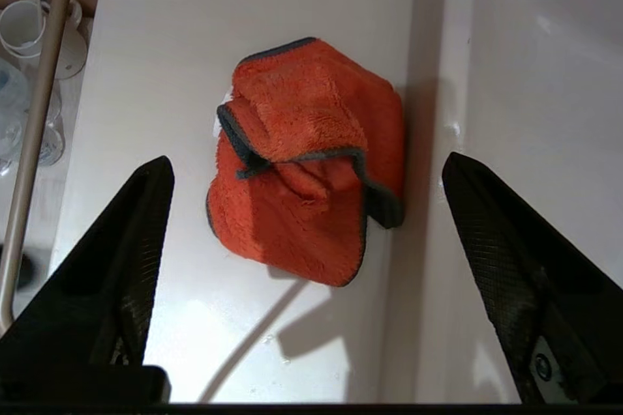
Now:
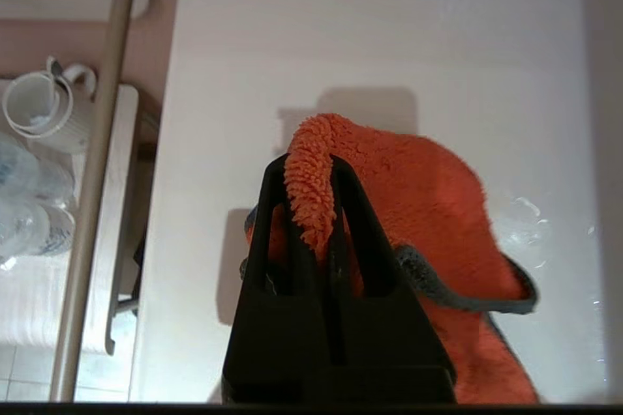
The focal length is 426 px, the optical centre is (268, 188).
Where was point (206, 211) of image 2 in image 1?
[121, 74]
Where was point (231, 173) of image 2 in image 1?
[141, 48]
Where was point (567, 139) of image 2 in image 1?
[391, 34]
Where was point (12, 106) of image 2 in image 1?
[5, 28]
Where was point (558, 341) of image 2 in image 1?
hidden
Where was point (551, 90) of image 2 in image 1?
out of view
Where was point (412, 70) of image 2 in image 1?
out of view
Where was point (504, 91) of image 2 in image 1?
out of view
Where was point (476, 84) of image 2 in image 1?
out of view
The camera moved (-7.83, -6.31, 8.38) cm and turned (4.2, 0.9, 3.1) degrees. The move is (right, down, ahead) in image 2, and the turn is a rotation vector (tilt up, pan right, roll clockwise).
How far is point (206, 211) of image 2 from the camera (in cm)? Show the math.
Same point in image 1: (121, 74)
Lens distortion: small
With the camera's turn undone = (121, 74) rotated by (-4.2, -0.9, -3.1) degrees = (111, 114)
Parallax in y = 114 - 211 = -97 px
Pixels from centre = 114 - 188 = -74 px
Depth = (focal length × move down - pixels from centre × move ahead) / parallax = (426 × (-6.31) - (-74) × 8.38) / (-97) = (-2688.06 - (-620.12)) / (-97) = -2067.94 / (-97) = 21.3 cm
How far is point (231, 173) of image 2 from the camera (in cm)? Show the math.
Same point in image 1: (141, 48)
Lens distortion: small
With the camera's turn undone = (141, 48) rotated by (-4.2, -0.9, -3.1) degrees = (130, 88)
Parallax in x = 130 - 231 = -101 px
Pixels from centre = 130 - 268 = -138 px
Depth = (focal length × move right - pixels from centre × move ahead) / parallax = (426 × (-7.83) - (-138) × 8.38) / (-101) = (-3335.58 - (-1156.44)) / (-101) = -2179.14 / (-101) = 21.6 cm
